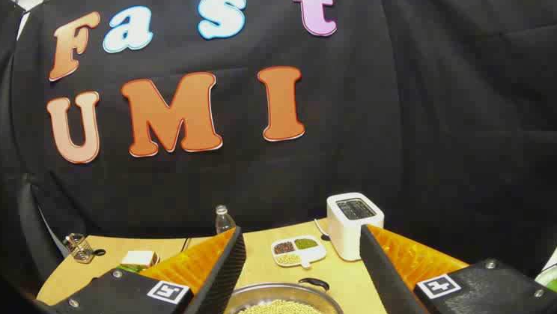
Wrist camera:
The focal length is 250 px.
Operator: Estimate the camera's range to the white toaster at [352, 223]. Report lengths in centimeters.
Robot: 57.5 cm
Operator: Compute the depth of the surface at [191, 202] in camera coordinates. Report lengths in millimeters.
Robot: 888 mm
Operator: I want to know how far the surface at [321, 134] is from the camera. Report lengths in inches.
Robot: 38.5 in
